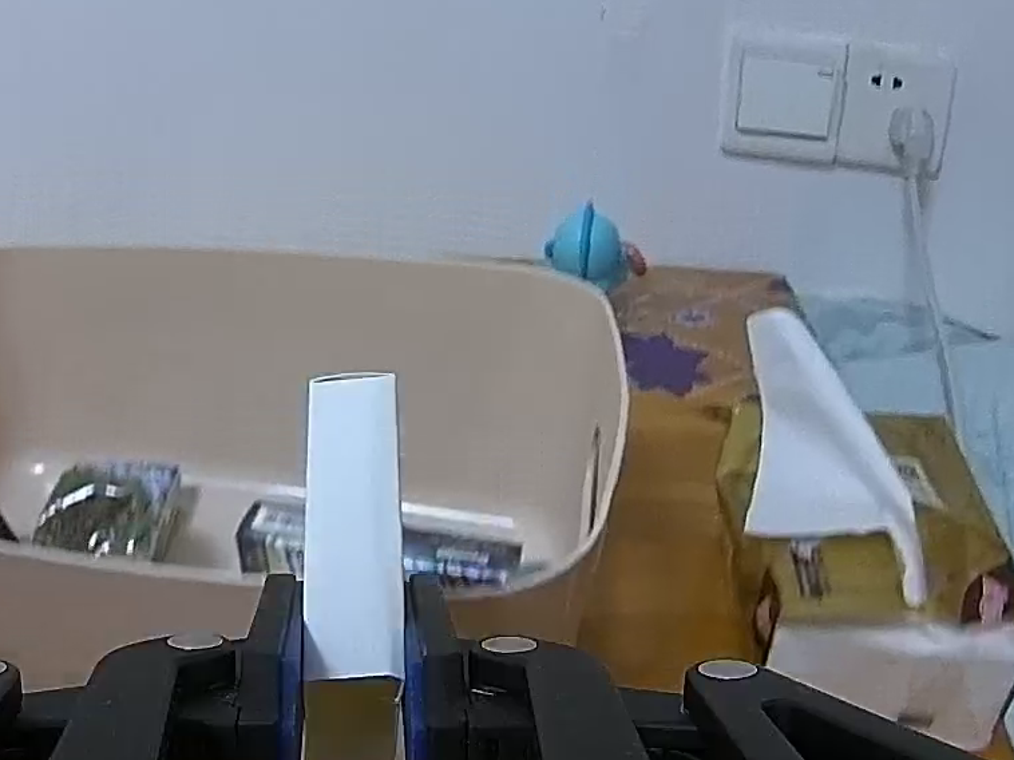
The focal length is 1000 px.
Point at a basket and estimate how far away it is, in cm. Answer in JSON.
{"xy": [230, 341], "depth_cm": 42.6}
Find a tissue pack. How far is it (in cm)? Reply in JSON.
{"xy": [872, 569], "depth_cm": 29.1}
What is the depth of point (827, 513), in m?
0.315
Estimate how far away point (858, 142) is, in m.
0.630
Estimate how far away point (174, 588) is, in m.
0.225
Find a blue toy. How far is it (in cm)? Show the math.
Location: (587, 244)
Endpoints: (562, 221), (616, 288)
Size in the image = √((616 − 562)² + (288 − 221)²) = 86 px
Physical size ≈ 5.5 cm
Depth = focal length × physical size ÷ size in the image = 1000 × 5.5 ÷ 86 = 64.0 cm
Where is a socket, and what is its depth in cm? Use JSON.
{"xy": [891, 98], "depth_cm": 61.2}
